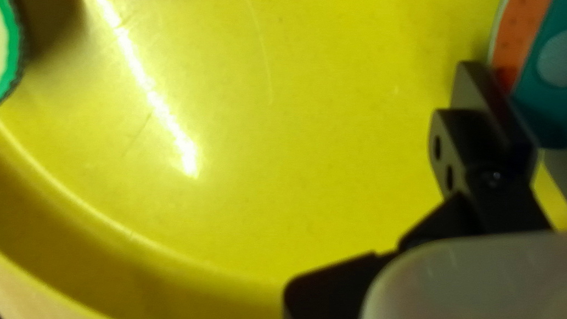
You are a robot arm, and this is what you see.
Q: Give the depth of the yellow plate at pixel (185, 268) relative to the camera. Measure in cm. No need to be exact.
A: 20 centimeters from the camera.
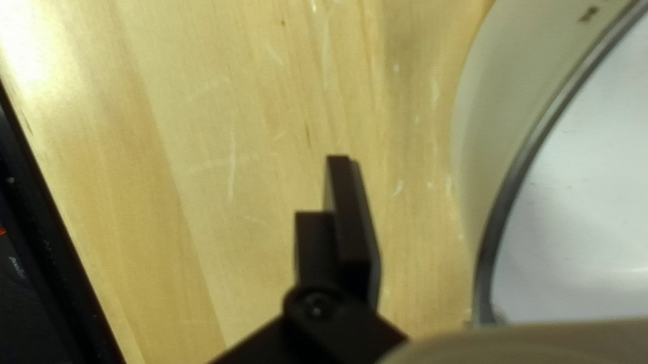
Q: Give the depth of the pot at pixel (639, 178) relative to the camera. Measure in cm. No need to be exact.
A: 23 centimeters from the camera.
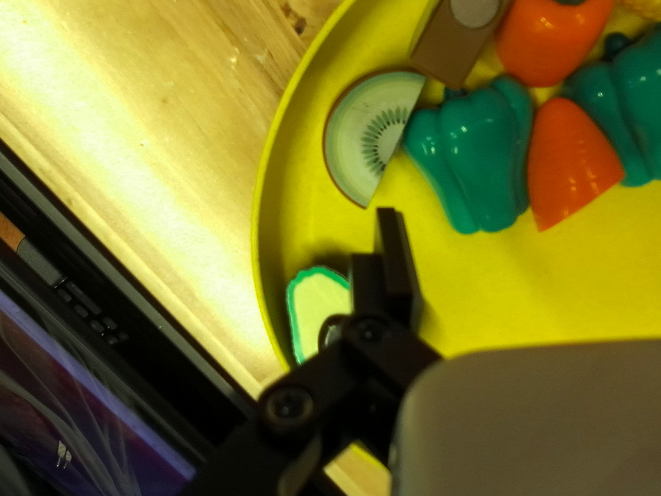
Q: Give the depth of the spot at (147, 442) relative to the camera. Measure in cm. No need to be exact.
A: 24 centimeters from the camera.
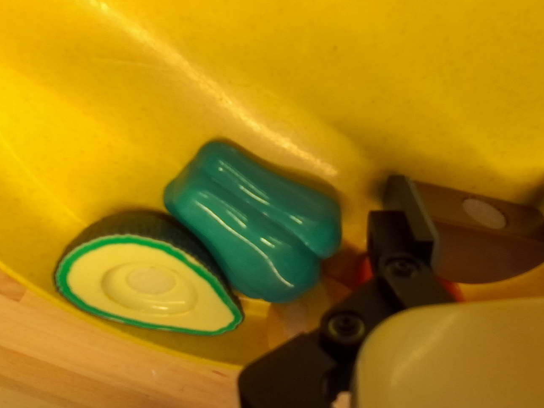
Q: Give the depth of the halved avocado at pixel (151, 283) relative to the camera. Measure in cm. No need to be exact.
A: 15 centimeters from the camera.
